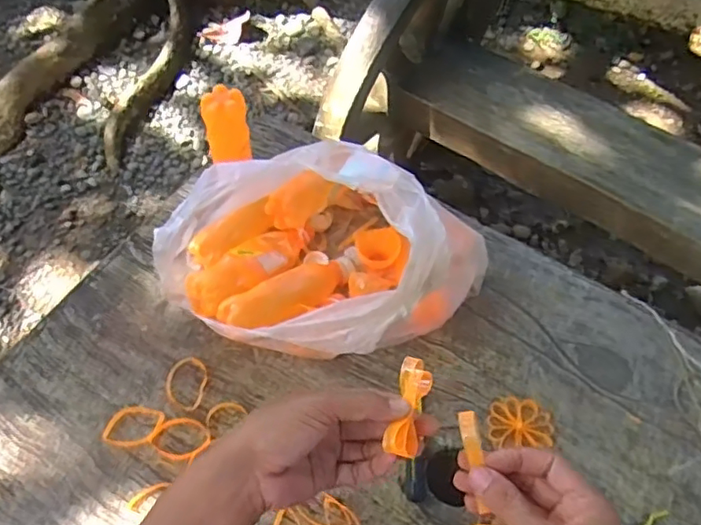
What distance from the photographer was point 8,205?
1.604 meters

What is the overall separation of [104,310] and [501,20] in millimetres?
1704

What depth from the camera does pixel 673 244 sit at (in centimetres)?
105.6

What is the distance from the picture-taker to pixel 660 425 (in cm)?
63.7

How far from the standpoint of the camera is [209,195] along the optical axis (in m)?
0.597

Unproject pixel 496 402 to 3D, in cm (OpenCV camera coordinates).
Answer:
(15.3, 14.6, 63.3)

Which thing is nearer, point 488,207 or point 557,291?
point 557,291

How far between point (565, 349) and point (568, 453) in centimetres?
11.8

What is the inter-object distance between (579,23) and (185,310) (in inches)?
67.98

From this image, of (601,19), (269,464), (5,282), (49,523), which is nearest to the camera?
(269,464)

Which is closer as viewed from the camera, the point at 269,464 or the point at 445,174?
the point at 269,464

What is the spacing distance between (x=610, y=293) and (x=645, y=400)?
0.131 m

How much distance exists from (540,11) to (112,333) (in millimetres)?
1765

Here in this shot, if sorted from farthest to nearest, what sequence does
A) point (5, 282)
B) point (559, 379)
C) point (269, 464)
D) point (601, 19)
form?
point (601, 19), point (5, 282), point (559, 379), point (269, 464)

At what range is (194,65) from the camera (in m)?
1.895

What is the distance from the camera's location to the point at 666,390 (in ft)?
2.156

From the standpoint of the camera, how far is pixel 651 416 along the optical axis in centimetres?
64.2

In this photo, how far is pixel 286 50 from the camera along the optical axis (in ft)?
6.477

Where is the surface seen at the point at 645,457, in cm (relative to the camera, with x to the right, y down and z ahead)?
(29.9, 19.8, 62.1)

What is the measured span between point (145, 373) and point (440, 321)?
32.3cm

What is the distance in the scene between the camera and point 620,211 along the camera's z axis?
42.95 inches

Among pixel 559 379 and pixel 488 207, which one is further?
pixel 488 207

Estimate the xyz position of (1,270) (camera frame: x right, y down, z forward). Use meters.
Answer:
(-0.902, 0.022, 1.515)
